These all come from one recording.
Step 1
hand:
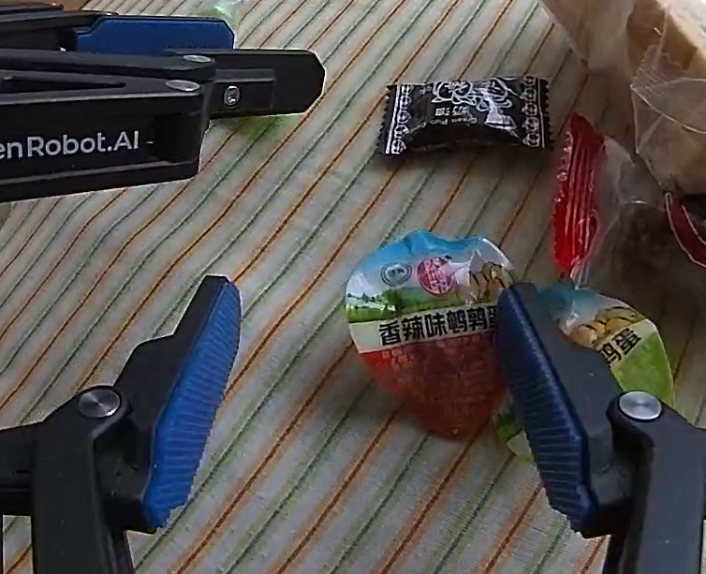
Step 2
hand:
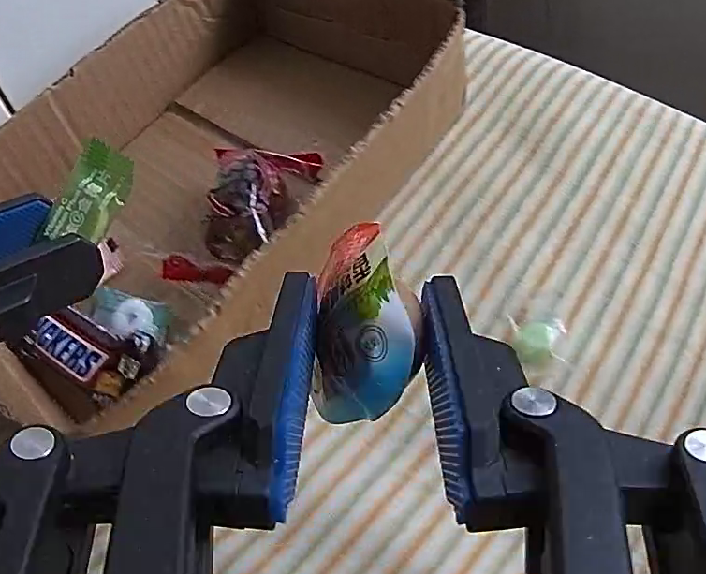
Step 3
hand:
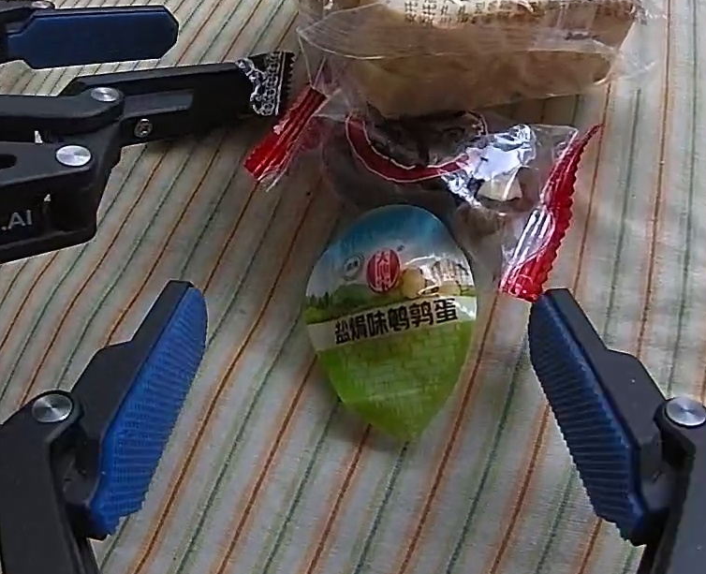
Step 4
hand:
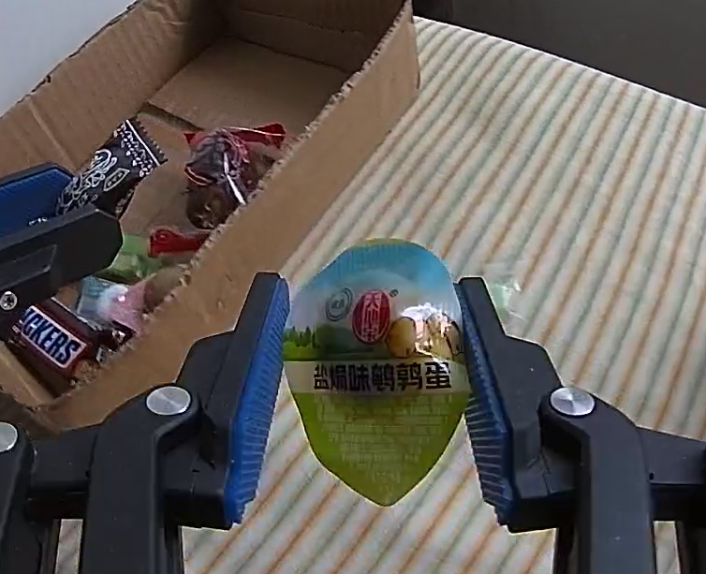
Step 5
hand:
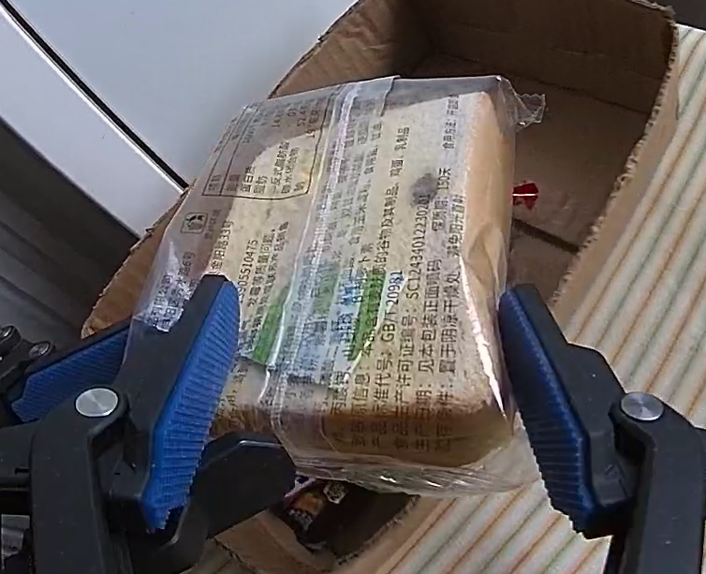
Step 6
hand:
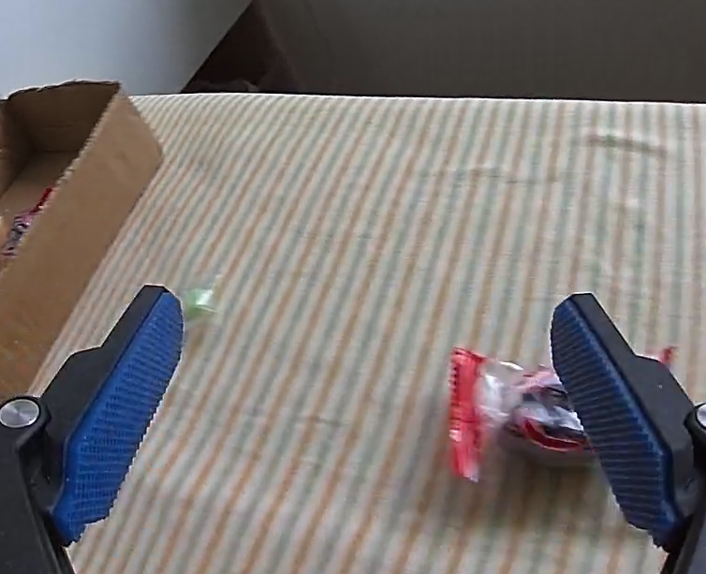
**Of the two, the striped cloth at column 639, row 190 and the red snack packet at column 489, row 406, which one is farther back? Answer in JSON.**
{"value": "striped cloth"}

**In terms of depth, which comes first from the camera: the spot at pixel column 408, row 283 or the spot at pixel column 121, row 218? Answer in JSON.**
{"value": "spot at pixel column 408, row 283"}

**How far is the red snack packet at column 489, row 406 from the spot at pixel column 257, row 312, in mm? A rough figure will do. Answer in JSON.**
{"value_mm": 128}

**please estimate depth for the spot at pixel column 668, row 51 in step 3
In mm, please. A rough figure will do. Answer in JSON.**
{"value_mm": 156}

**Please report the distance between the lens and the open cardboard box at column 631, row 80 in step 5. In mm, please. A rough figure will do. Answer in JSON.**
{"value_mm": 232}

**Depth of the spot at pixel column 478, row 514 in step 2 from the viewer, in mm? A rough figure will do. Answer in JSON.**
{"value_mm": 75}

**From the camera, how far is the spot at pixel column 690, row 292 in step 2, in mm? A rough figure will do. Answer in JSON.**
{"value_mm": 219}

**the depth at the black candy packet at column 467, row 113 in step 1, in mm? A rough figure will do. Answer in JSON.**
{"value_mm": 157}

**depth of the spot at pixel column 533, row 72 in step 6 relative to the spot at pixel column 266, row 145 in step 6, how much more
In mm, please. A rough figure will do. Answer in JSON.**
{"value_mm": 355}

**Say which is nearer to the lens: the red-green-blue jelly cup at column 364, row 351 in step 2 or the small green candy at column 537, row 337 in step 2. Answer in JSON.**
{"value": "red-green-blue jelly cup"}

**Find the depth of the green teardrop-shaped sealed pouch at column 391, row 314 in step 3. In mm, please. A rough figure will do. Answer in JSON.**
{"value_mm": 126}

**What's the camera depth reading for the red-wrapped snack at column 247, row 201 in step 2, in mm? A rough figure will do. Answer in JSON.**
{"value_mm": 235}

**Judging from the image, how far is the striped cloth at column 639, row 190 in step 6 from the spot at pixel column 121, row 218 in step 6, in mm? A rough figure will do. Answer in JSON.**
{"value_mm": 303}

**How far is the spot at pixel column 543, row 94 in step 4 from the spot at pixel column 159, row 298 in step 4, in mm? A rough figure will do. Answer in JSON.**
{"value_mm": 222}

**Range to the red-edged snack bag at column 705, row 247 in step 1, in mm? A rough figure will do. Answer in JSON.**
{"value_mm": 108}

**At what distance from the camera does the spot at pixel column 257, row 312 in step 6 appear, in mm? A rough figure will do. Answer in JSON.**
{"value_mm": 286}

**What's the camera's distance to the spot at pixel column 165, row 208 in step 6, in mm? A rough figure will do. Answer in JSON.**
{"value_mm": 349}

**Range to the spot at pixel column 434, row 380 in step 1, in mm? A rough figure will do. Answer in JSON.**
{"value_mm": 126}

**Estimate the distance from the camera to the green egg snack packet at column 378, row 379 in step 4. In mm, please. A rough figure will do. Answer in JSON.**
{"value_mm": 105}

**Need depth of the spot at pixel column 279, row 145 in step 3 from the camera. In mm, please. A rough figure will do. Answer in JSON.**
{"value_mm": 146}

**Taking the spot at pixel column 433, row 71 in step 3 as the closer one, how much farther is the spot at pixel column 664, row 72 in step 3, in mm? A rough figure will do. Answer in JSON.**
{"value_mm": 32}

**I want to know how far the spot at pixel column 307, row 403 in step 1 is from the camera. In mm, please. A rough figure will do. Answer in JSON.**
{"value_mm": 140}

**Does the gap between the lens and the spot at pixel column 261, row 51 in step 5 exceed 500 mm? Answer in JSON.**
{"value": false}

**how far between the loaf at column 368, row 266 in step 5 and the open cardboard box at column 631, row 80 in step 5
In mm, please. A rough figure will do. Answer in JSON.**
{"value_mm": 188}

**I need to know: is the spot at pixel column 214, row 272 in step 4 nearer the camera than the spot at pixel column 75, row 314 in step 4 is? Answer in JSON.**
{"value": true}

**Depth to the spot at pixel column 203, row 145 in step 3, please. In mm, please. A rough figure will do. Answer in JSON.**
{"value_mm": 177}

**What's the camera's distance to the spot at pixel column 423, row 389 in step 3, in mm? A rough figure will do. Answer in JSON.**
{"value_mm": 121}

